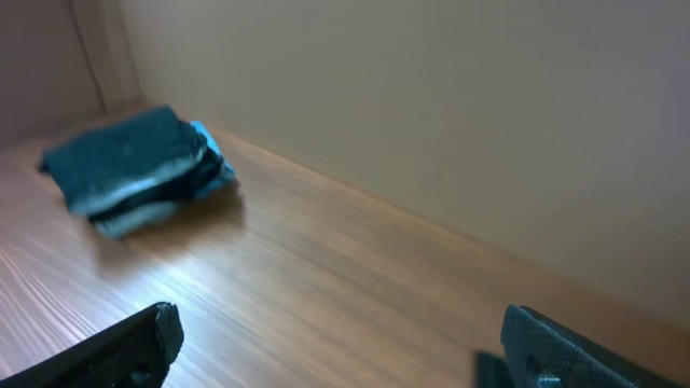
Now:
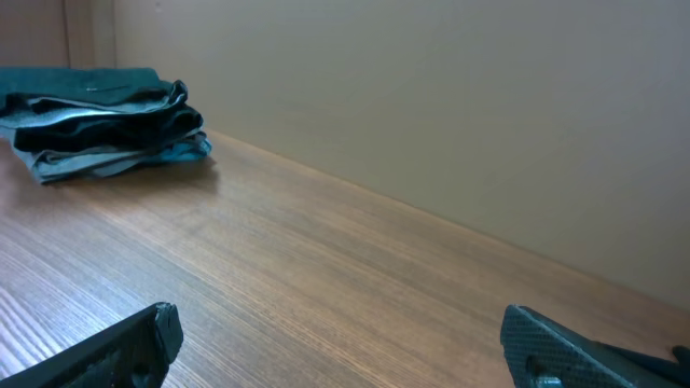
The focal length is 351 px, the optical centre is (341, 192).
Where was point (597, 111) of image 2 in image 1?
[575, 156]
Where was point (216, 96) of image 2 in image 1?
[231, 108]
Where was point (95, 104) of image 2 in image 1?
[137, 174]
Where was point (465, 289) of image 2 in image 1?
[444, 310]
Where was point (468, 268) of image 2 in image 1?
[451, 286]
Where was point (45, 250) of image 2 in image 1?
[132, 309]
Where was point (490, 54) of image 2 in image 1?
[478, 98]
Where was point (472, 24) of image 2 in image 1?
[461, 69]
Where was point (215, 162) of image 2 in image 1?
[239, 183]
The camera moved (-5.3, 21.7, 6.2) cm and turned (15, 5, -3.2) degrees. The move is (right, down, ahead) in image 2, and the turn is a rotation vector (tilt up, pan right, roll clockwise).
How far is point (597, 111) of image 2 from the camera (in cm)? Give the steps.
Same point in image 1: (575, 156)
Lens distortion: small
With the camera's turn undone = (575, 156) rotated by (-15, -5, 3.2) degrees = (535, 260)
Disparity in y = 260 - 111 = 149 px
Pixels from centre = 260 - 192 = 68 px
Depth = (focal length * move down - pixels from centre * move ahead) / disparity = (351 * 21.7 - 68 * 6.2) / 149 = (7616.7 - 421.6) / 149 = 7195.1 / 149 = 48.3 cm
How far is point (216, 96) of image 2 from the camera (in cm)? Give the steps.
Same point in image 1: (231, 108)
Lens distortion: small
With the camera's turn undone = (231, 108) rotated by (-15, -5, 3.2) degrees = (202, 194)
Disparity in y = 194 - 96 = 98 px
Pixels from centre = 194 - 192 = 2 px
Depth = (focal length * move down - pixels from centre * move ahead) / disparity = (351 * 21.7 - 2 * 6.2) / 98 = (7616.7 - 12.4) / 98 = 7604.3 / 98 = 77.6 cm
